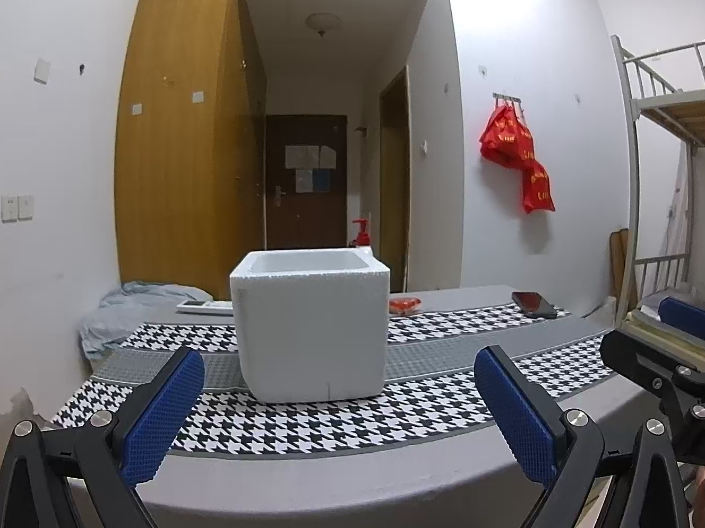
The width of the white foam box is 17 cm.
